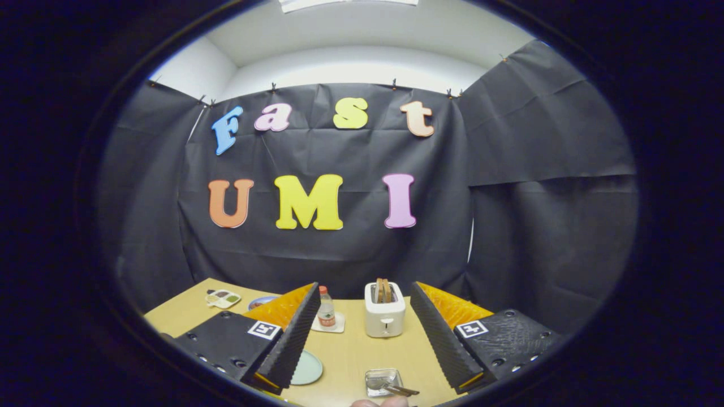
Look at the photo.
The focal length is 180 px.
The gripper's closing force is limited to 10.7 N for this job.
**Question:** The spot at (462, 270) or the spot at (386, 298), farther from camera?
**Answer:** The spot at (462, 270)

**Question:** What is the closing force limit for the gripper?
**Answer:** 10.7 N

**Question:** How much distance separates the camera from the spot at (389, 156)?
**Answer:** 90.9 centimeters

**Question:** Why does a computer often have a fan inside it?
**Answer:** The fan moves air through the computer to keep its parts from overheating.

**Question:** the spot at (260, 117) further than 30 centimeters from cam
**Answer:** Yes

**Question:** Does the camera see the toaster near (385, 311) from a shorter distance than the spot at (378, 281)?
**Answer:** Yes

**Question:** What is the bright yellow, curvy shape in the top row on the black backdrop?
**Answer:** A letter S

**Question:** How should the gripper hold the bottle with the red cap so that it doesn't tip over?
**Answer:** Gently around its body, keeping it upright

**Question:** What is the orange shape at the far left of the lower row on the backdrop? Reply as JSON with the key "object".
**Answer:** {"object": "letter U"}

